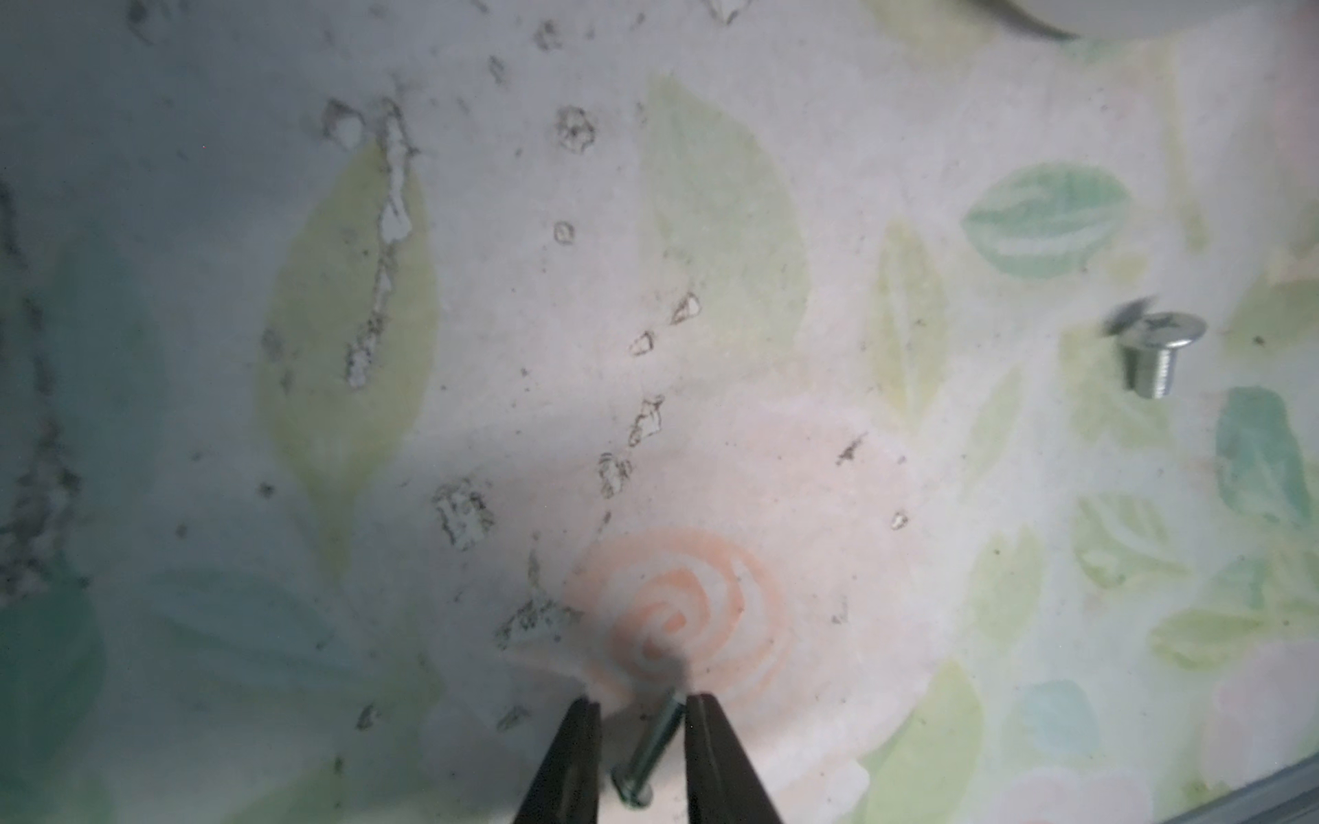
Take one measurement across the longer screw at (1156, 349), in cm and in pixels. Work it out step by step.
Actual size ≈ 1.3 cm
Edges: (1124, 330), (1175, 360)
Apparent size = √((1175 − 1124)² + (360 − 330)²) = 59 px
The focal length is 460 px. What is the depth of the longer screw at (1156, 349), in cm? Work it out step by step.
Depth = focal length × actual size / apparent size = 460 × 1.3 / 59 = 10.1 cm
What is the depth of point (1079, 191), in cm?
8.9
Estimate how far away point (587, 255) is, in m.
0.08
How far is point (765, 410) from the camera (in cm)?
8.8
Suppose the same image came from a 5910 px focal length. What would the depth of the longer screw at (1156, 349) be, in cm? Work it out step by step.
Depth = focal length × actual size / apparent size = 5910 × 1.3 / 59 = 130.2 cm
